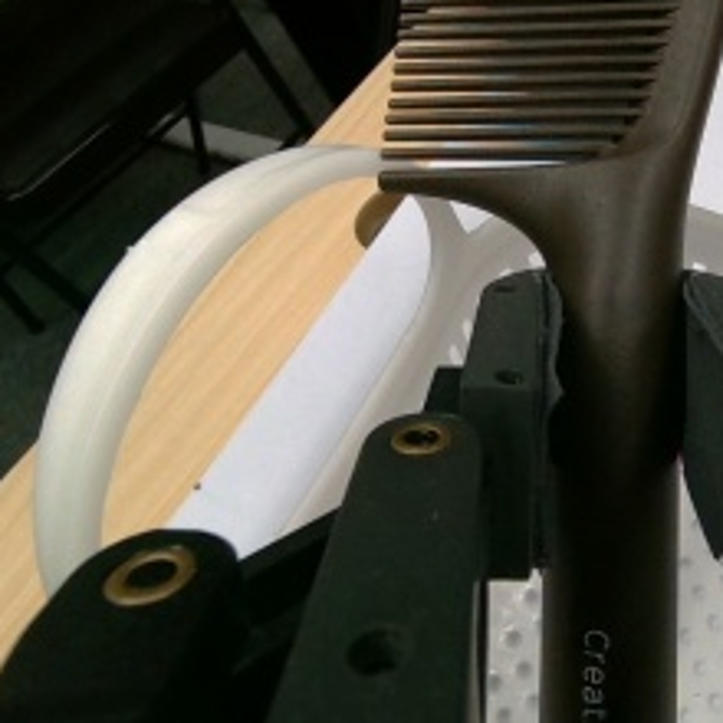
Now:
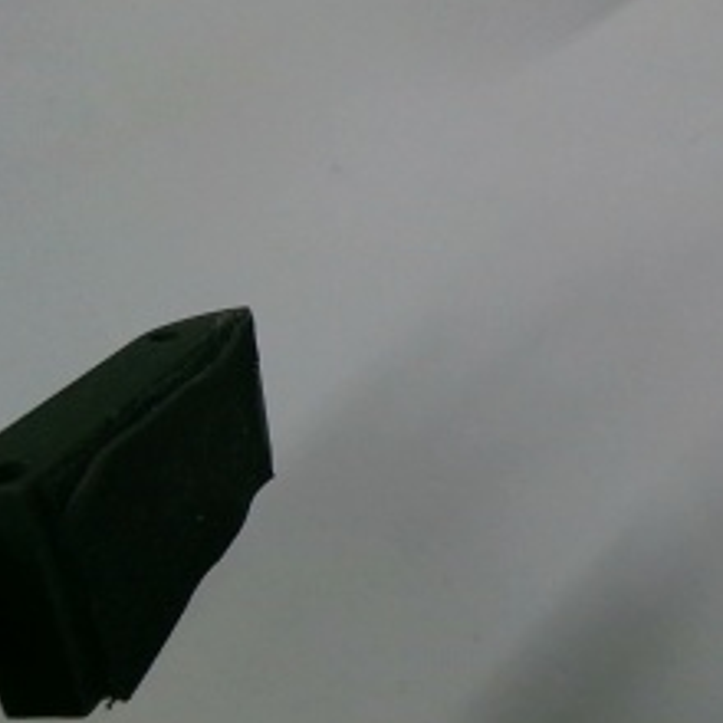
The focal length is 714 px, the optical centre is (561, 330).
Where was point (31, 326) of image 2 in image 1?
out of view
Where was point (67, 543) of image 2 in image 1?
on the gripper
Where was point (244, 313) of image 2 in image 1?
on the gripper
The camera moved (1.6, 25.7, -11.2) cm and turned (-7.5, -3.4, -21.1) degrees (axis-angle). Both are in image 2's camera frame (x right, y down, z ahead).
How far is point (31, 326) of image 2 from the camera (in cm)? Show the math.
In image 1: out of view, so can't triangulate
Estimated depth ≈ 18.1 cm
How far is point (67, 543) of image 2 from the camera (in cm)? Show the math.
In image 1: it moves with the camera, so can't triangulate
Estimated depth ≈ 5.8 cm
